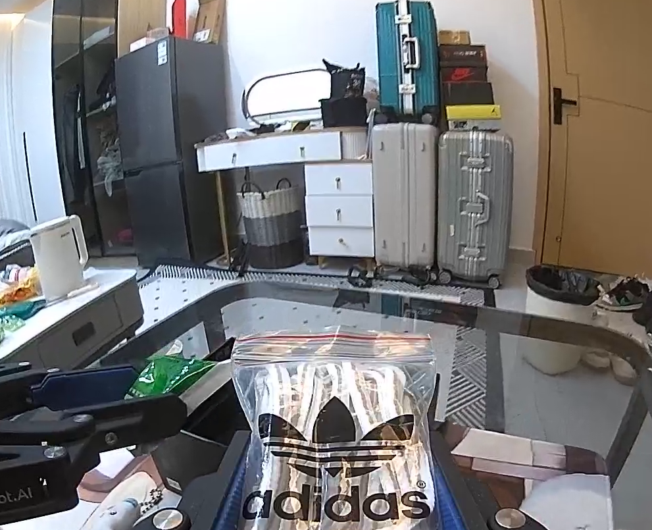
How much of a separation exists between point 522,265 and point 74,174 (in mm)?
3143

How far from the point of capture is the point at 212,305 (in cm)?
65.7

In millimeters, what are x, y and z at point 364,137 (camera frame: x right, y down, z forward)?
(184, -630, 1918)

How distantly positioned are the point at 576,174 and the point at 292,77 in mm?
1736

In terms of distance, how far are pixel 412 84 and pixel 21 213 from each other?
10.621 ft

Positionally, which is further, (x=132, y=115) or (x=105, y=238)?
(x=105, y=238)

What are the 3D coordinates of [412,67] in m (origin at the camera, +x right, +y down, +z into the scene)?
(0.386, -0.947, 1.715)

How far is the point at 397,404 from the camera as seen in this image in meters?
0.113

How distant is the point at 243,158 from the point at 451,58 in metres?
1.193

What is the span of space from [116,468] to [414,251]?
1796 millimetres

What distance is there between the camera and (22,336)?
2.567 feet

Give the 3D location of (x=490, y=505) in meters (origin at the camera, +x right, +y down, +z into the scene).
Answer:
(0.037, 0.052, 0.073)

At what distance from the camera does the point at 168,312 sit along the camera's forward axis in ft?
5.782

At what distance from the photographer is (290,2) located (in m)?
2.142

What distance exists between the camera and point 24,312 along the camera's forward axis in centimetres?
90.8

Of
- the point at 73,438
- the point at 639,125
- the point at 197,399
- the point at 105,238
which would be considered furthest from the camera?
the point at 105,238

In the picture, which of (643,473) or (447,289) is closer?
(643,473)

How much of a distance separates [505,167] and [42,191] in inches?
130.81

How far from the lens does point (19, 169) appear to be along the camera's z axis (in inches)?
106.07

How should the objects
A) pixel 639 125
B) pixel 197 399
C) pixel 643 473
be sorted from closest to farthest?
pixel 197 399, pixel 643 473, pixel 639 125

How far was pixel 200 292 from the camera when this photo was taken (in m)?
1.978

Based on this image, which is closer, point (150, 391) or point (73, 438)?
point (73, 438)

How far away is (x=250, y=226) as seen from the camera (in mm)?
2221
